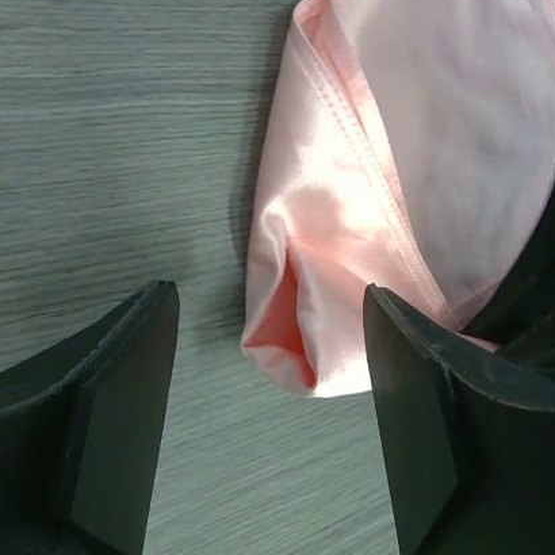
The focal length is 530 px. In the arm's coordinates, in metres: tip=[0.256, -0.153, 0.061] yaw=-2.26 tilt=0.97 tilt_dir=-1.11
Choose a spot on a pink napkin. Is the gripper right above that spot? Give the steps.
Pink napkin: pixel (429, 104)
Where the gripper would land: (200, 280)
Gap right in the picture ≈ 0.114 m
Gap up in the picture ≈ 0.074 m
Picture right, in the arm's axes = (cos(yaw), sin(yaw)) = (cos(-2.26), sin(-2.26)) = (-0.636, -0.772)
Picture up, in the arm's axes = (-sin(yaw), cos(yaw)) = (0.772, -0.636)
Move = gap right × picture right + gap up × picture up = 0.114 × (-0.636, -0.772) + 0.074 × (0.772, -0.636) = (-0.015, -0.135) m
Target = tip + move = (0.256, -0.153) + (-0.015, -0.135) = (0.241, -0.288) m
Length of the move = √((-0.015)² + (-0.135)²) = 0.136 m
Lined up (within 0.02 m)? 0.136 ≥ 0.02, so no
